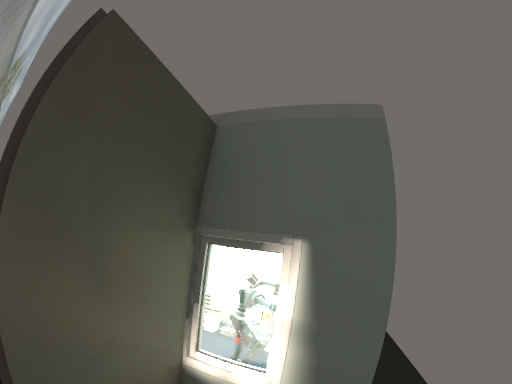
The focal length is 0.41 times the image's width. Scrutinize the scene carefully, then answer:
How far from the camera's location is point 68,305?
0.483 metres

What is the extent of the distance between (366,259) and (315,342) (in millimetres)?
517

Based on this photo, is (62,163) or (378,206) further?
(378,206)

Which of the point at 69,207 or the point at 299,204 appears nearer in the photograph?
the point at 69,207

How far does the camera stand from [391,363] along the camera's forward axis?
207.1 cm

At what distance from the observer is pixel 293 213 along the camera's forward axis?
115.4 centimetres

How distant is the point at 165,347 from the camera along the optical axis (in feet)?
3.101

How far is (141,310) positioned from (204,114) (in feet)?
4.111

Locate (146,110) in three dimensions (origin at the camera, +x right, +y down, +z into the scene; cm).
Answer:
(-52.8, -39.3, 87.9)

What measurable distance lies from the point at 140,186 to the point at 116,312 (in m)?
0.598

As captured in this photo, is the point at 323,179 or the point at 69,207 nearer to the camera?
the point at 69,207

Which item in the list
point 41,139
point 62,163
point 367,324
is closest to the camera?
point 41,139

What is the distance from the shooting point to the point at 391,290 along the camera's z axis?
33.64 inches

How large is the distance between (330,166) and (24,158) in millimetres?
1395

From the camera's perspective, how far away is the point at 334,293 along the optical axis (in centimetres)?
95.3

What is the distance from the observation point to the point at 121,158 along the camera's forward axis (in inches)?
30.40

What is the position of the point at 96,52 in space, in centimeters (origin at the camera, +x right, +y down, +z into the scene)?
(-64.2, -56.1, 55.0)

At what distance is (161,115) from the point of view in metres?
0.980

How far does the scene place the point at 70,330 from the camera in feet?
1.502

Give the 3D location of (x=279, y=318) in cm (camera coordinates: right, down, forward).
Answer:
(12.9, 69.2, 101.6)

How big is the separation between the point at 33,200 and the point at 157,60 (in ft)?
2.896

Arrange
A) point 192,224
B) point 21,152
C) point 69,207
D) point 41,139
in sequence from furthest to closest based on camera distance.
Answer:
1. point 192,224
2. point 69,207
3. point 41,139
4. point 21,152

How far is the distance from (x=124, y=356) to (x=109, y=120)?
42.84 inches
